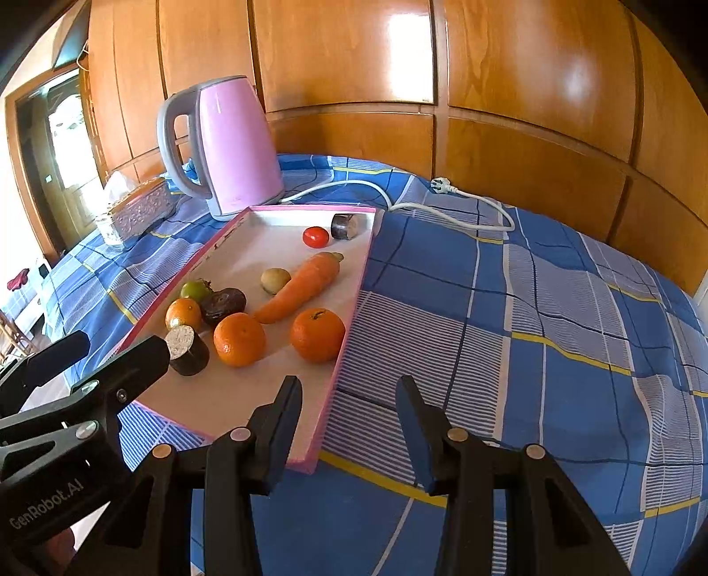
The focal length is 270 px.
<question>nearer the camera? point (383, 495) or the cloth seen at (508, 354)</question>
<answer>point (383, 495)</answer>
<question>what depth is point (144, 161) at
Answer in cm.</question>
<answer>71.3</answer>
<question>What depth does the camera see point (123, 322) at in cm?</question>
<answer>24.0</answer>
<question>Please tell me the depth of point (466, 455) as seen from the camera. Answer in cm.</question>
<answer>6.4</answer>
